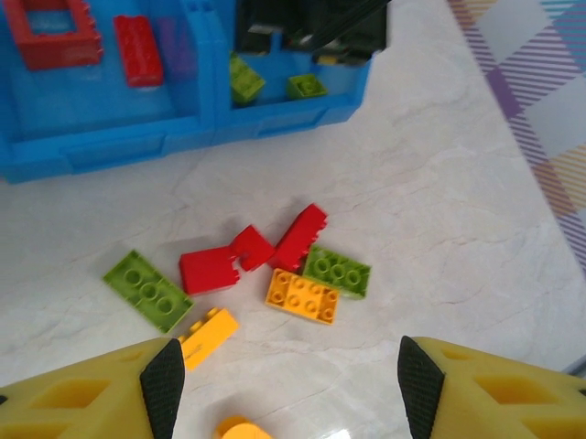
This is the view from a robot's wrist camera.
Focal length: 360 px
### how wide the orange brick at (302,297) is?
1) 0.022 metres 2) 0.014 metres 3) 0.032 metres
3

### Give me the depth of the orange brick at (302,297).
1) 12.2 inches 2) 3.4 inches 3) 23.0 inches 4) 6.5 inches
1

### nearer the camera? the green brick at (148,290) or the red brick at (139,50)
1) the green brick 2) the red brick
1

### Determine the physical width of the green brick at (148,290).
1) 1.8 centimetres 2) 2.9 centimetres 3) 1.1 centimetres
2

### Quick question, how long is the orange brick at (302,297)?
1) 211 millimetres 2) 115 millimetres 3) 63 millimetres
3

